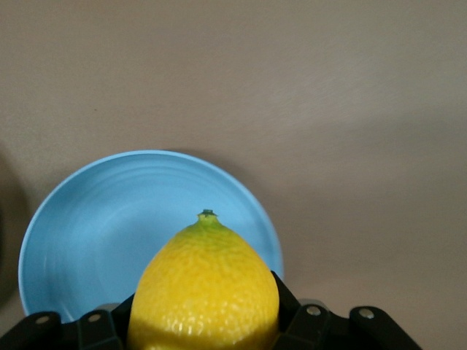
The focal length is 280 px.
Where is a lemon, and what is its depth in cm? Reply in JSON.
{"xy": [205, 291], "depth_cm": 9.7}
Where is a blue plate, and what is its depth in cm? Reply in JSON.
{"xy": [94, 226], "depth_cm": 21.7}
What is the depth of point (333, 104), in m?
0.233
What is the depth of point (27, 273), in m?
0.203
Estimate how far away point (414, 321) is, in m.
0.258
